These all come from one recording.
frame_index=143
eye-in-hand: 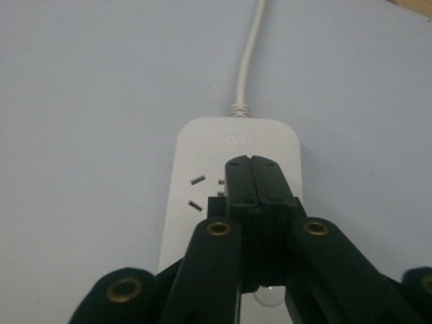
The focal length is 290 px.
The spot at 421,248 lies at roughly 16.3 cm from the camera.
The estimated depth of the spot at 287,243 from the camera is 7.2 cm.
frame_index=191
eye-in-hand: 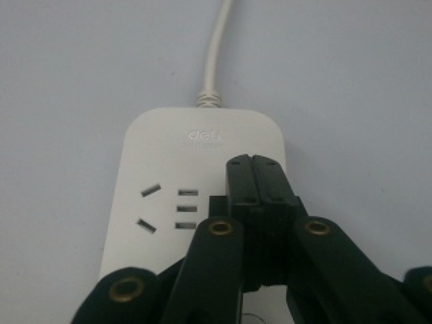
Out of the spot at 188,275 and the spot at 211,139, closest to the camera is the spot at 188,275.
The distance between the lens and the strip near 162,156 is 11.8 cm.
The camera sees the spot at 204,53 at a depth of 18.4 cm.
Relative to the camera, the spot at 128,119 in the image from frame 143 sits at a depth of 20.4 cm.
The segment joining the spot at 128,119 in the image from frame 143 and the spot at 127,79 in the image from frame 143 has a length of 3.6 cm.
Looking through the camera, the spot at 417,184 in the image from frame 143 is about 17.9 cm away.
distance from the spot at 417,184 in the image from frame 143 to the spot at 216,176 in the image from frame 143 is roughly 12.7 cm
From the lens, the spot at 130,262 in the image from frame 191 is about 10.1 cm away.
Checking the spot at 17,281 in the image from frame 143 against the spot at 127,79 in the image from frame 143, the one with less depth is the spot at 17,281 in the image from frame 143.
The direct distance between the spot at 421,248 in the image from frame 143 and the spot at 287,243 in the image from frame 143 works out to 13.6 cm.
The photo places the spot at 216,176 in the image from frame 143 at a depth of 15.0 cm.
